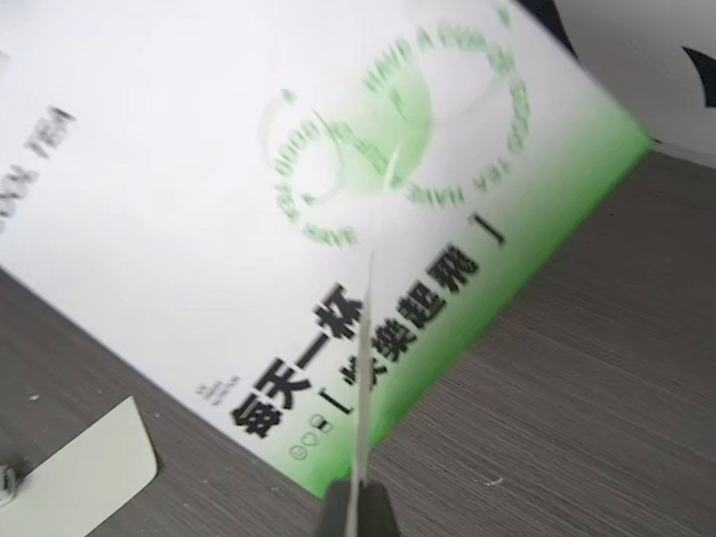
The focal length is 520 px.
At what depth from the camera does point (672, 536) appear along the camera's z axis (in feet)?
1.105

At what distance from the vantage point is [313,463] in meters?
0.209

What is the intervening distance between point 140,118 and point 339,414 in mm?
120

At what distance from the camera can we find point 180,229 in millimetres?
182

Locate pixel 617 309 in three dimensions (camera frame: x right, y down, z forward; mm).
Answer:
(201, 28, 403)

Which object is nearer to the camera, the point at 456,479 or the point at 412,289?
the point at 412,289

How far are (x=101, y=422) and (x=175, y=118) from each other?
35.3 centimetres

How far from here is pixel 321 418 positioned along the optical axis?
0.663 ft

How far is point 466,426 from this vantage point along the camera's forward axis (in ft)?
1.273

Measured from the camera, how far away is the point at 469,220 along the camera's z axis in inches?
6.53

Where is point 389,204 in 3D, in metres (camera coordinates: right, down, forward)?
(0.010, -0.020, 0.168)

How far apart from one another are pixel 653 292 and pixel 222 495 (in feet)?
1.169

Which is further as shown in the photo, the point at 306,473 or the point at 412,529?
the point at 412,529

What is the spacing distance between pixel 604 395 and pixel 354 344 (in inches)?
10.51

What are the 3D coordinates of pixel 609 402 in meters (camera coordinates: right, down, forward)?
(0.179, 0.087, 0.376)

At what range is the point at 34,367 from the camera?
1.579 feet

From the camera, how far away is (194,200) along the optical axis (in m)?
0.178

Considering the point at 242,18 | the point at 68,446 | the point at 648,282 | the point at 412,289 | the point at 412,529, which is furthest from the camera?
the point at 68,446

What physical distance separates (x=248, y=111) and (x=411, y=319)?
0.085 meters

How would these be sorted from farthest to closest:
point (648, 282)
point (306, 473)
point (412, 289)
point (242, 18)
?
point (648, 282) → point (306, 473) → point (412, 289) → point (242, 18)

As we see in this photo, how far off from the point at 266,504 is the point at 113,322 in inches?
9.51

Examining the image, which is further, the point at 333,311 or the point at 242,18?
the point at 333,311

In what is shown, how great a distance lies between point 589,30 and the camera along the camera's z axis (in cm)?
42.8
